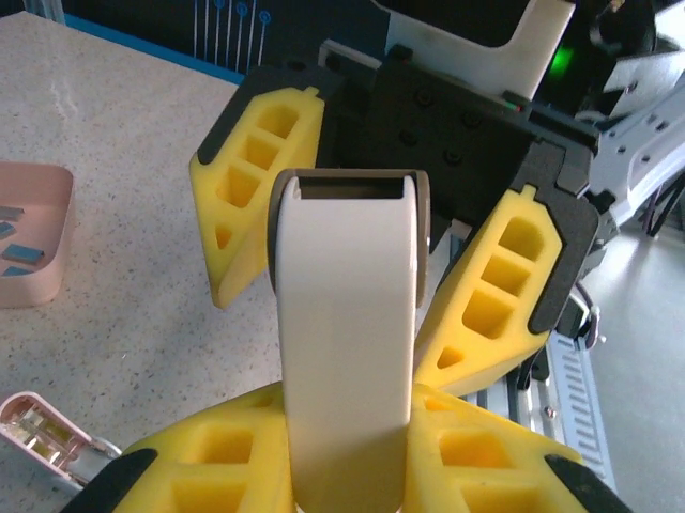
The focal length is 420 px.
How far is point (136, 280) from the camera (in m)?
0.36
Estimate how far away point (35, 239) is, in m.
0.36
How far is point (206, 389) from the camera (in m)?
0.31
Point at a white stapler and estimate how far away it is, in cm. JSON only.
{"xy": [345, 353], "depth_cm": 6.7}
